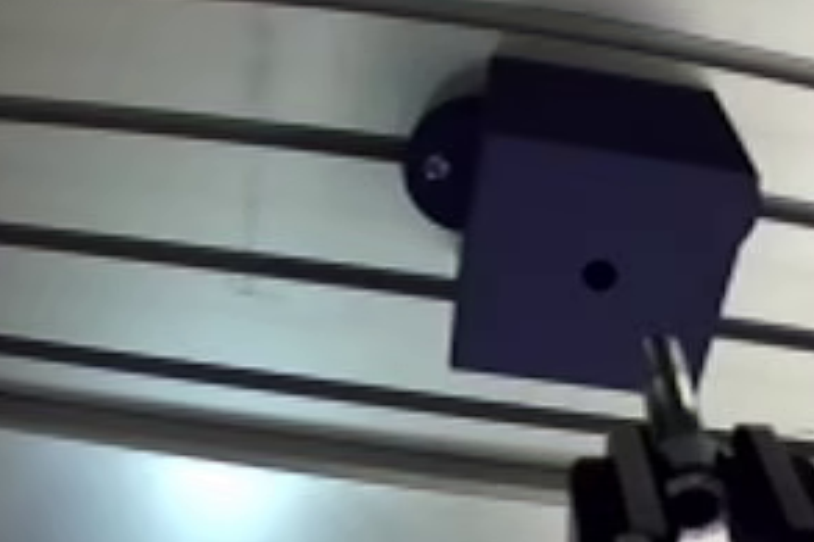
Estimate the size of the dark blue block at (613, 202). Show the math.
True size ≈ 9.4 cm
Edge pixels: (585, 382), (633, 80)
Apparent size = sqrt((633 - 585)^2 + (382 - 80)^2) = 306 px
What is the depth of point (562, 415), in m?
0.412
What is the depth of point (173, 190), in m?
0.355
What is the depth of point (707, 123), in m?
0.306
